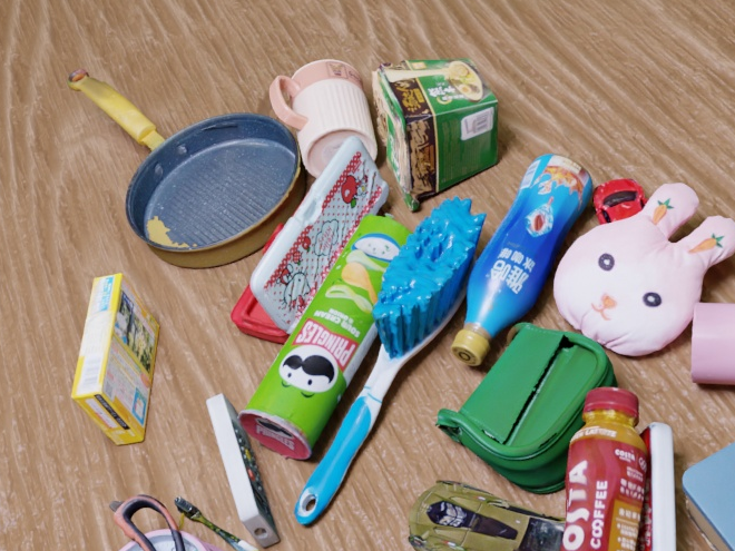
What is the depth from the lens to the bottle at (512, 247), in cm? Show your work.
Edge pixels: (570, 158), (463, 362)
Actual size across the view ≈ 20.6 cm
Apparent size = √((570 − 463)² + (362 − 158)²) = 230 px
Focal length ≈ 1020 px
Distance = focal length × actual size / apparent size = 1020 × 20.6 / 230 = 91.4 cm
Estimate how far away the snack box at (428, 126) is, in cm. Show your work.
Edge pixels: (414, 60), (414, 212)
Actual size across the view ≈ 15.2 cm
Apparent size = 212 − 60 = 152 px
Distance = focal length × actual size / apparent size = 1020 × 15.2 / 152 = 102.0 cm
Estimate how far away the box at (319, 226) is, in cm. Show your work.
Edge pixels: (371, 152), (241, 330)
Actual size across the view ≈ 21.3 cm
Apparent size = √((371 − 241)² + (330 − 152)²) = 220 px
Distance = focal length × actual size / apparent size = 1020 × 21.3 / 220 = 98.8 cm
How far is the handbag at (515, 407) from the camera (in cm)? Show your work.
Edge pixels: (590, 338), (493, 469)
Actual size across the view ≈ 13.3 cm
Apparent size = √((590 − 493)² + (469 − 338)²) = 163 px
Distance = focal length × actual size / apparent size = 1020 × 13.3 / 163 = 83.2 cm
